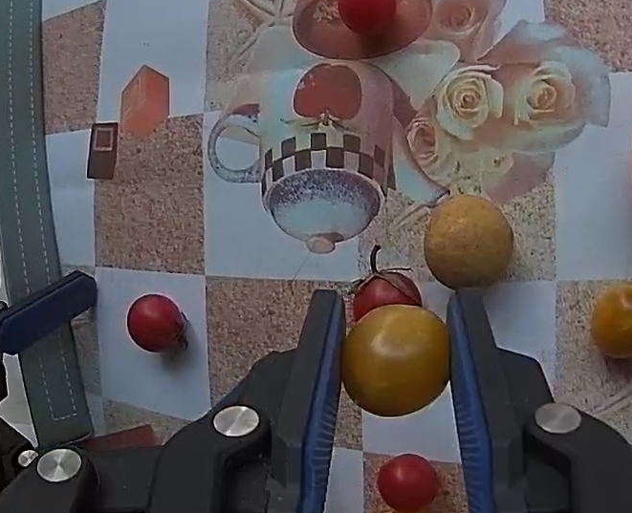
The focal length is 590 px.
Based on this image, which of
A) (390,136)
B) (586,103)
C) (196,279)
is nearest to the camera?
(586,103)

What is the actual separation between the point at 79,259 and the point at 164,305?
66 millimetres

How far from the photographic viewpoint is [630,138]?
156 millimetres

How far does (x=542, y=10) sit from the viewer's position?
0.166 m

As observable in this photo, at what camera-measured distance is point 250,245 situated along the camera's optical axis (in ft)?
0.725

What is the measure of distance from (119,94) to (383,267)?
0.477ft

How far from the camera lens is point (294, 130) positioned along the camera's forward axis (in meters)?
0.209

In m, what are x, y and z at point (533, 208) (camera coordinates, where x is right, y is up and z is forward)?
(0.067, 0.014, 0.173)

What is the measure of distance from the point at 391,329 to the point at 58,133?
8.90 inches

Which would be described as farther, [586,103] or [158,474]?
[586,103]

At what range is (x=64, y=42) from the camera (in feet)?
0.885

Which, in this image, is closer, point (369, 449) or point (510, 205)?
point (510, 205)

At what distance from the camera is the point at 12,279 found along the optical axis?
0.790 ft

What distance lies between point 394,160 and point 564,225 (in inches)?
2.36

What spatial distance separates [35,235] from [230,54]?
5.05 inches

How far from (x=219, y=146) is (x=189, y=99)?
2.6cm

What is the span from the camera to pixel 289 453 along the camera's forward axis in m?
0.079

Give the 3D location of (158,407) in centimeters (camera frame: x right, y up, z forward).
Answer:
(-7.0, -6.8, 24.8)

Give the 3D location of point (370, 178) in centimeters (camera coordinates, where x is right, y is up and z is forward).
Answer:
(1.8, 2.6, 19.7)

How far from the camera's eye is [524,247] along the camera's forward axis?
0.573ft

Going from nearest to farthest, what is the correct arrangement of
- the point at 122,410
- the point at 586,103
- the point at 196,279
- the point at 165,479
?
the point at 165,479, the point at 586,103, the point at 196,279, the point at 122,410

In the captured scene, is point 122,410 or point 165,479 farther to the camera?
point 122,410

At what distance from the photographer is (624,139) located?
15.7 centimetres
